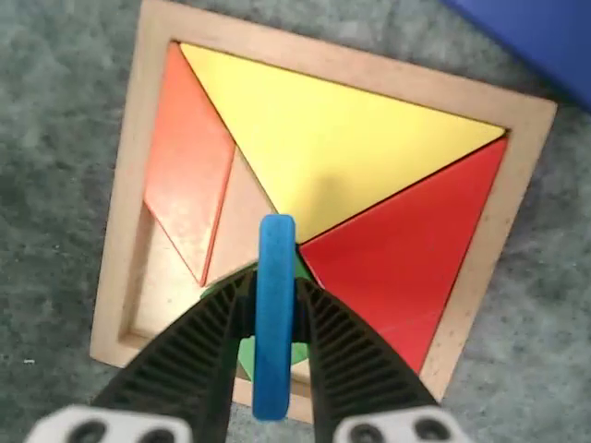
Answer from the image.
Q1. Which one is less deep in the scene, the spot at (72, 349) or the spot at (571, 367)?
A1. the spot at (571, 367)

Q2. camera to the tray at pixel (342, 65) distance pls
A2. ~0.120m

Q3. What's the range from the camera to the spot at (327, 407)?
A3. ~0.080m

